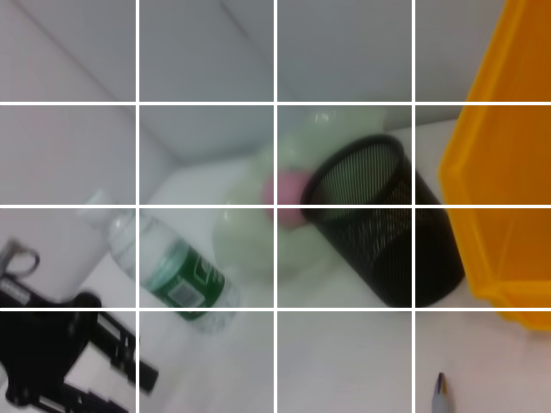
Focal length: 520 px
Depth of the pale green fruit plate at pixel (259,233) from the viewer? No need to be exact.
57cm.
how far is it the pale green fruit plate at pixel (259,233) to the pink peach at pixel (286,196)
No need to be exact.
7cm.
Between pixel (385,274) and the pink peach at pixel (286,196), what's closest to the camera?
Pixel (385,274).
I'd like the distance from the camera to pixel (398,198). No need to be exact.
33cm.
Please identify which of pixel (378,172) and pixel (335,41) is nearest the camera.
Pixel (378,172).
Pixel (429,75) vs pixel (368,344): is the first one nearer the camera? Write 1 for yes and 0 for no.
0
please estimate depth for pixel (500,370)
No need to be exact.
31cm.
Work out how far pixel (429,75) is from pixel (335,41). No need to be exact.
10cm.
